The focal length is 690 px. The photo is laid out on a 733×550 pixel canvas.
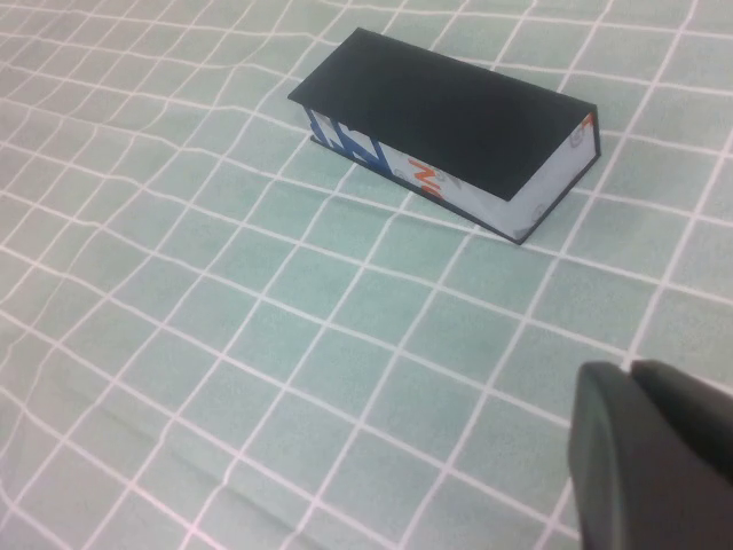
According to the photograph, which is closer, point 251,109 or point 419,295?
point 419,295

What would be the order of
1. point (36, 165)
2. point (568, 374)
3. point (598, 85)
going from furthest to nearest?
point (36, 165) → point (598, 85) → point (568, 374)

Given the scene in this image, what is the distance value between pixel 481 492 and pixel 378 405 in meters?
0.07

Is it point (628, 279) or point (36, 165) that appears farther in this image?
point (36, 165)

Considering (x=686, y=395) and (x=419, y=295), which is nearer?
(x=686, y=395)

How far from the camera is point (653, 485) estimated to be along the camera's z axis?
0.07m

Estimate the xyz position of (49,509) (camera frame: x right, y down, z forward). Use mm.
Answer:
(-167, 117, 373)

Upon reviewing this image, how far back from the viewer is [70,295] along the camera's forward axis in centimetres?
46.2

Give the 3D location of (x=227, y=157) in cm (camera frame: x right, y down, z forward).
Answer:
(-9.6, -9.3, 48.7)

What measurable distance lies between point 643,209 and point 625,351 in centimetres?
8.3

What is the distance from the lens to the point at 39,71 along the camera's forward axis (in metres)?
0.66

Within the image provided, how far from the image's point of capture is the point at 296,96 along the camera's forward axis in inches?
16.83

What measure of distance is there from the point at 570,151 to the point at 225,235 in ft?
0.71

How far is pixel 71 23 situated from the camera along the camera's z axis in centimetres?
69.4

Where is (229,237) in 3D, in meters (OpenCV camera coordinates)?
(-0.086, -0.033, 0.443)

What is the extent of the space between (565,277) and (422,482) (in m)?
0.12

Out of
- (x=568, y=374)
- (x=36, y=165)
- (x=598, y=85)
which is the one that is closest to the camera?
(x=568, y=374)

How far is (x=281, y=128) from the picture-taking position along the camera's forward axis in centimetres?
48.4

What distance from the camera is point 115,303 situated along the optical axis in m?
0.44

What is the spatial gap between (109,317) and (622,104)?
1.090 ft

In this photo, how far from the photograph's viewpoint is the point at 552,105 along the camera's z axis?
0.36 meters

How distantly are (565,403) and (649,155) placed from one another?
15.1cm

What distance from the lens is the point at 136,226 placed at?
0.48 metres
